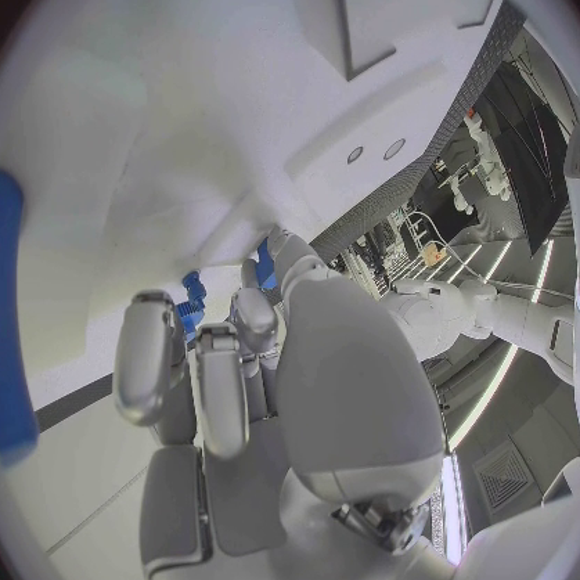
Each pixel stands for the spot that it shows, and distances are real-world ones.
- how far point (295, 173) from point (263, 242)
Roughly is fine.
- About 2 in.
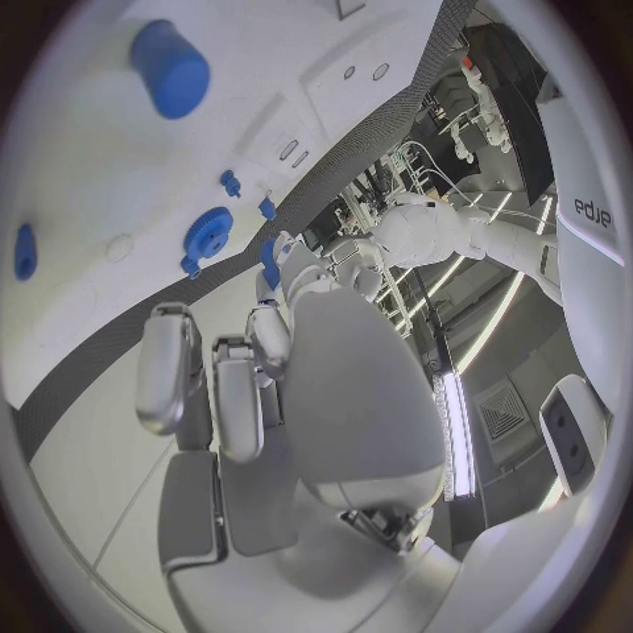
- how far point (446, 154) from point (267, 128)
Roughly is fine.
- About 142 in.
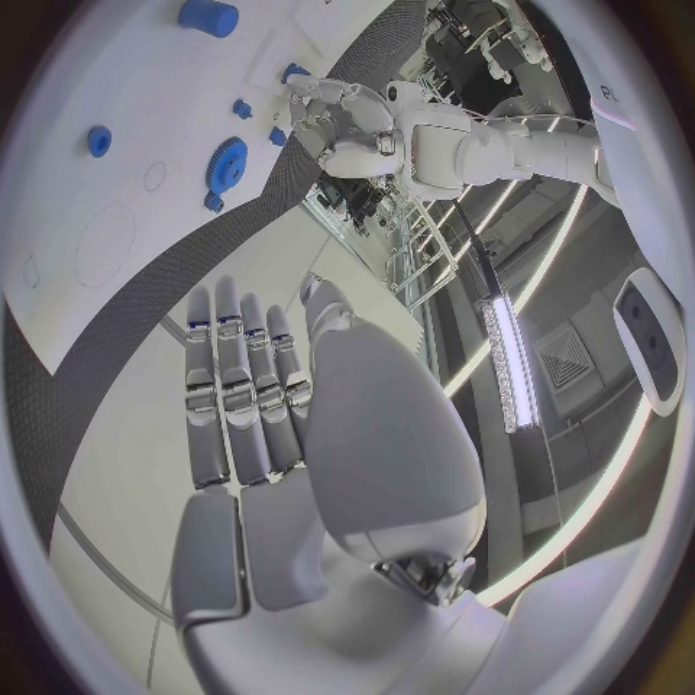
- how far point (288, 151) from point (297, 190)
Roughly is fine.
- About 11 in.
